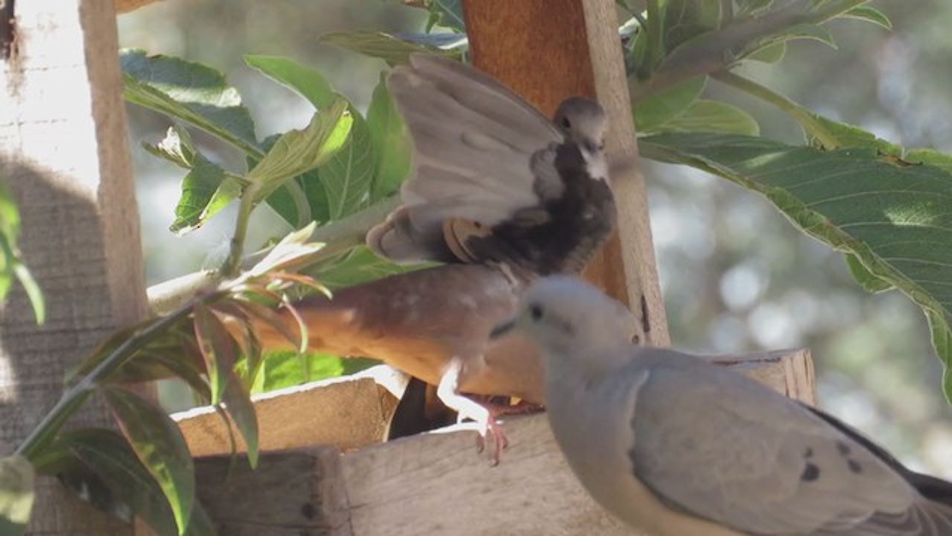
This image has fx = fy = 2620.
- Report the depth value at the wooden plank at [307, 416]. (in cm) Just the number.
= 108.2
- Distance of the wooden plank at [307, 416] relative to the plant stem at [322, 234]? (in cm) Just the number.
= 7.6
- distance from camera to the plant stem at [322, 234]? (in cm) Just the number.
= 108.9
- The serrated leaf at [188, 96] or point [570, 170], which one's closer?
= point [570, 170]
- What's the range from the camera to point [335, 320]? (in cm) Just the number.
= 94.9
